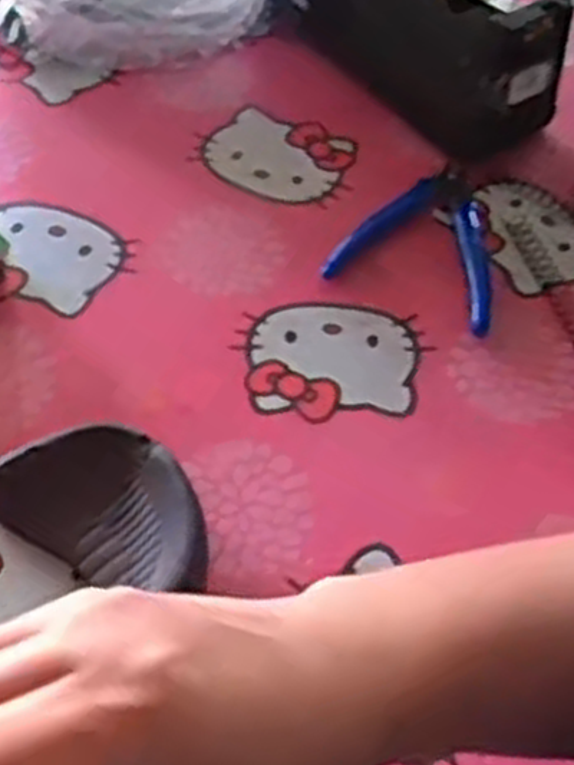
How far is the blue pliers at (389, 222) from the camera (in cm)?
59.9
